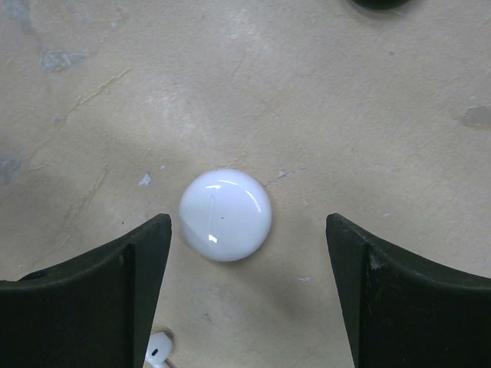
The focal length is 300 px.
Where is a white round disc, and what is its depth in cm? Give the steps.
Location: (225, 206)
Endpoints: (179, 215), (271, 215)
Size in pixels = 271 − 179 = 92 px
Physical size ≈ 4.9 cm
Distance from the camera = focal length × physical size / size in pixels = 300 × 4.9 / 92 = 16.0 cm
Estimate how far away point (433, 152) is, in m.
0.167
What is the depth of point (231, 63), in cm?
17.0
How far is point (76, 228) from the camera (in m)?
0.178
